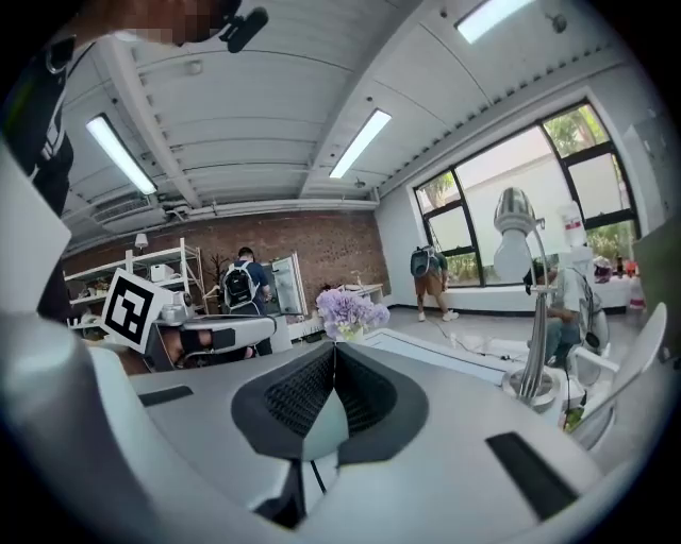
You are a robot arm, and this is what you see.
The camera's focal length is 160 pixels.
Using depth, how far is the point at (238, 344) from the spot at (351, 312)? -> Best guess: 0.24 m.
Compared with the point at (392, 288), is the point at (238, 344) closer to the camera? Answer yes or no. -> Yes.
Estimate the distance that separates the point at (418, 322) and the point at (392, 288). -> Best guess: 1.36 m.
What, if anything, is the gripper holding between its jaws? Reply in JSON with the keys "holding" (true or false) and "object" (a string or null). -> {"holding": false, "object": null}
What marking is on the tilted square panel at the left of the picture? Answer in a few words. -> A black-and-white square code marker
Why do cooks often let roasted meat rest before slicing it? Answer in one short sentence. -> Resting helps the meat keep more of its juices when it is cut.
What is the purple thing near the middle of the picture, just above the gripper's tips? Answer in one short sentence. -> It is a bunch of purple flowers.
Which object lies further away from the lens, the point at (384, 226) or the spot at (351, 312)? -> I think the point at (384, 226).
